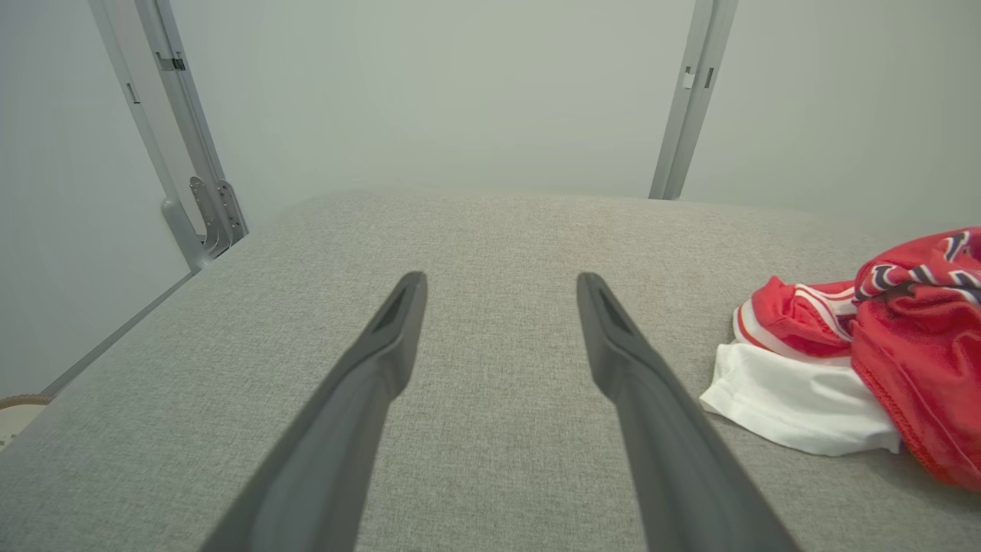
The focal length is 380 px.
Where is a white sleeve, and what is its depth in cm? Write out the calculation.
Position in the image: (805, 403)
Opposite edges: (796, 449), (808, 362)
Span in pixels = sqrt((808 - 796)^2 + (449 - 362)^2) = 88 px
True span: about 4.6 cm
Depth = focal length * true span / span in pixels = 380 * 4.6 / 88 = 19.9 cm
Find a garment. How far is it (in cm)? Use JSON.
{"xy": [894, 317], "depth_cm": 20.4}
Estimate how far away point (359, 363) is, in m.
0.077
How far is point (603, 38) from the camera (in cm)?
60.8
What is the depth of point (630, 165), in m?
0.733
